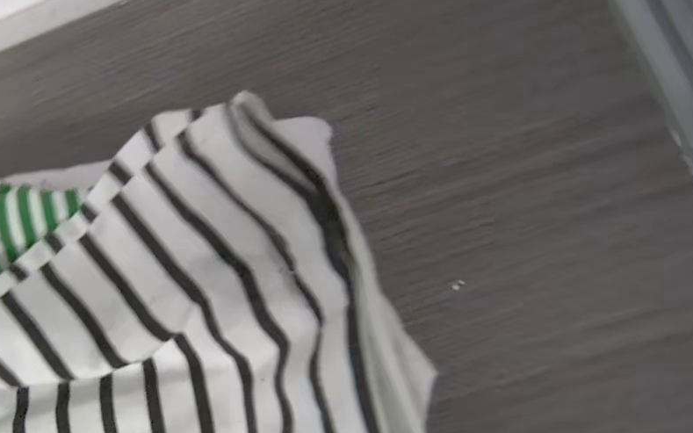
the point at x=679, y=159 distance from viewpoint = 30.4 cm
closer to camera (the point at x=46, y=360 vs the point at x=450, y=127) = the point at x=46, y=360
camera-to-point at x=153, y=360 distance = 21.2 cm
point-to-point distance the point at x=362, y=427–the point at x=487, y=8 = 21.2 cm
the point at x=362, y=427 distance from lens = 18.6 cm
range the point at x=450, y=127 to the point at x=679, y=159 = 8.6 cm
